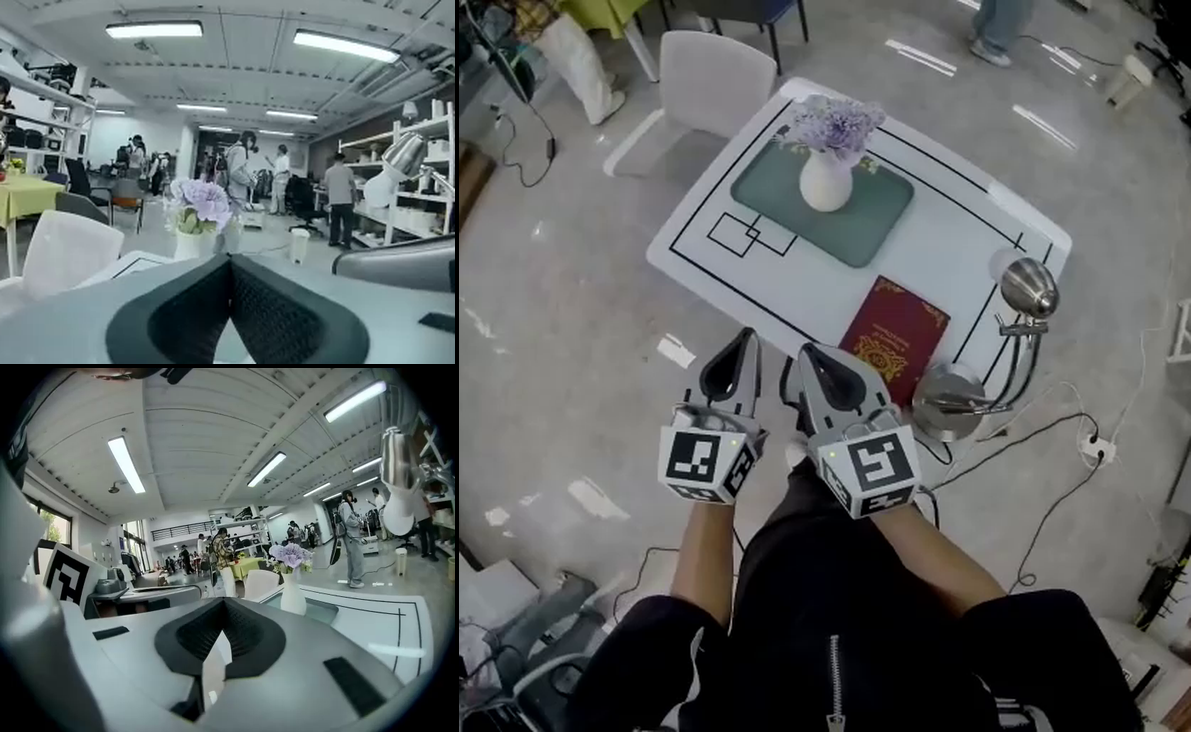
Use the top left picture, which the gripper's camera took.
How much extra depth does the purple potted flower located at (x=199, y=203) have over the point at (x=211, y=298)? I need it in meters.

0.29 m

Who's farther from the camera here, the point at (x=192, y=187) or the point at (x=242, y=79)?

The point at (x=242, y=79)

How far away from the viewer does the point at (x=424, y=88) sit? I need it in meters.

2.40 m

What is the depth value of the point at (x=391, y=132)? I need it in meters.

2.64 m

please estimate depth for the point at (x=242, y=173)
I need it in meters.

2.33 m

